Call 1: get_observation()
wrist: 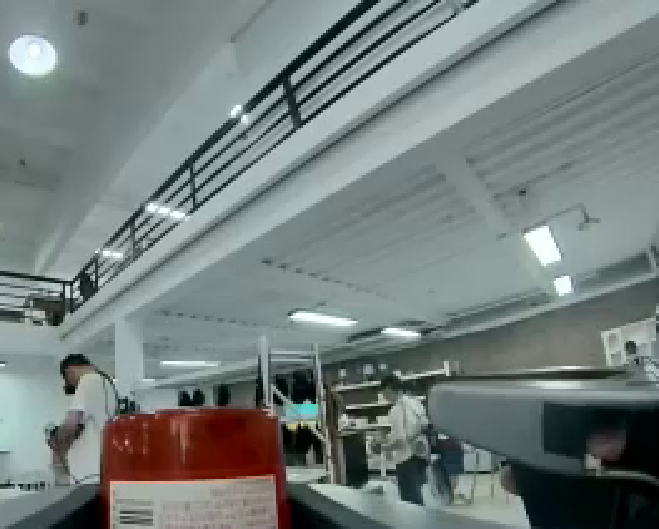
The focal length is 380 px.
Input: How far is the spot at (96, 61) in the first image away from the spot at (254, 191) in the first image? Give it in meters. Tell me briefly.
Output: roughly 3.92 m
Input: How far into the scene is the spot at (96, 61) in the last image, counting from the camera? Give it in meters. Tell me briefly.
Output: 4.29 m, roughly.
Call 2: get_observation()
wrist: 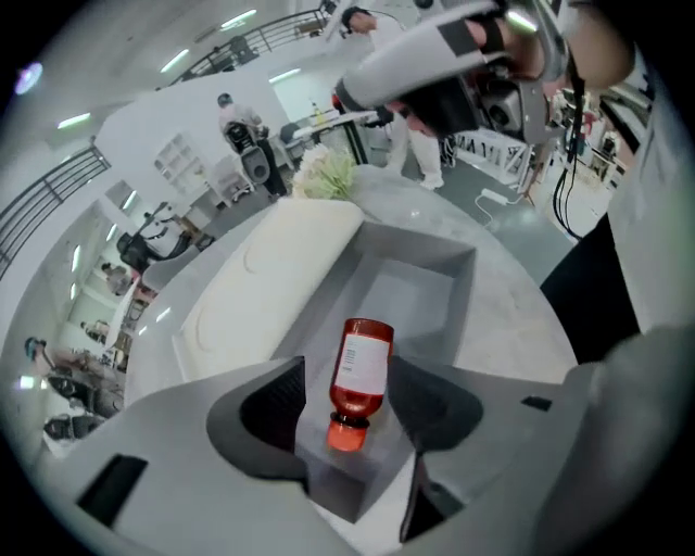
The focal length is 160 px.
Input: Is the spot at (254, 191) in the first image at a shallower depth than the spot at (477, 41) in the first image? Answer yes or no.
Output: No.
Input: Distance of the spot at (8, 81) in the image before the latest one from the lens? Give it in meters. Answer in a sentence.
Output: The spot at (8, 81) in the image before the latest one sits about 3.86 m away.
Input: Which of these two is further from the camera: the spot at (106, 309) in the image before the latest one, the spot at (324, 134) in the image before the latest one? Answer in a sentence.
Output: The farther one is the spot at (106, 309) in the image before the latest one.
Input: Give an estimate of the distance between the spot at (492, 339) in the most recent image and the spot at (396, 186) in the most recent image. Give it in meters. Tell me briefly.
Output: Looks like 0.31 m.
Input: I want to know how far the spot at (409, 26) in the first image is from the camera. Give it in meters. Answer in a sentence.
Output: The spot at (409, 26) in the first image sits about 2.61 m away.
